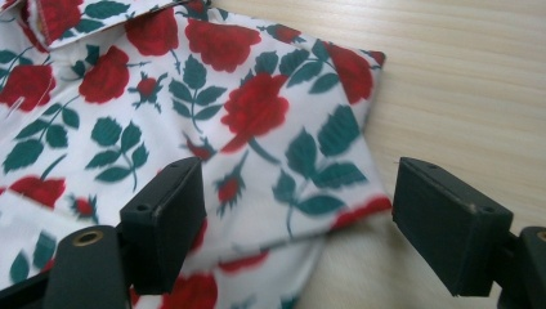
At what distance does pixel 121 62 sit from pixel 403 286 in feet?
0.578

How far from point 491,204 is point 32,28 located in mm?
233

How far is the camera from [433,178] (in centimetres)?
7.5

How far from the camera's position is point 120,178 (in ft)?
0.432

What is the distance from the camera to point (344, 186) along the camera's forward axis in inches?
4.64

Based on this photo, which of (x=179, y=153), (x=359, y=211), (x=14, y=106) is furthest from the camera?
(x=14, y=106)

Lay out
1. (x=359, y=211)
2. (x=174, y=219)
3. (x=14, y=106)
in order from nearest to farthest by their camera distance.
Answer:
1. (x=174, y=219)
2. (x=359, y=211)
3. (x=14, y=106)

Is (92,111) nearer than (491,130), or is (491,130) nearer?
(491,130)

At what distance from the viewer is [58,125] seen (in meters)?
0.148

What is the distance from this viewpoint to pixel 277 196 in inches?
4.73

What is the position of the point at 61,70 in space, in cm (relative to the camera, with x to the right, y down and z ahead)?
(-12.2, -4.9, 16.0)

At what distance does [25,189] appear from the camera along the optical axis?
0.436ft

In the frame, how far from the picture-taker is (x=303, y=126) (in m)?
0.131

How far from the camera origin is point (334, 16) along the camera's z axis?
16.4 centimetres

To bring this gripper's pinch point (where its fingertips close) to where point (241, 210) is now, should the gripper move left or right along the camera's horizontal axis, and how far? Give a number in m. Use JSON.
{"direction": "left", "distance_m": 0.022}

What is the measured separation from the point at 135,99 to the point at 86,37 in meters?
0.049

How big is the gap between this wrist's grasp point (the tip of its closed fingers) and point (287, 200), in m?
0.015

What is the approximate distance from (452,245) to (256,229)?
0.070 m

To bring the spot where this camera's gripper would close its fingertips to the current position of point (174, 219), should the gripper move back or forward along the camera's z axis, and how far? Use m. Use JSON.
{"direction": "back", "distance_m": 0.039}

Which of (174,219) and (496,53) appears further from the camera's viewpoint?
(496,53)

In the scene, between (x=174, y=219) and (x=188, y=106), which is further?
(x=188, y=106)

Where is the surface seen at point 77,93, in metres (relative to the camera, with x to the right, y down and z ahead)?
(-0.108, -0.034, 0.154)

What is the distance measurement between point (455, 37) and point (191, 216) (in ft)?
0.518

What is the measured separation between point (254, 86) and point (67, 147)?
100 millimetres

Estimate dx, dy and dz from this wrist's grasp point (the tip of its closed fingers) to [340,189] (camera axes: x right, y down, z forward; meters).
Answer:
(0.020, 0.008, 0.005)

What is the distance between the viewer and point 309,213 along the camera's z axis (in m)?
0.115

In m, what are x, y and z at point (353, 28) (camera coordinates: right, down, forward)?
(0.046, -0.071, 0.158)
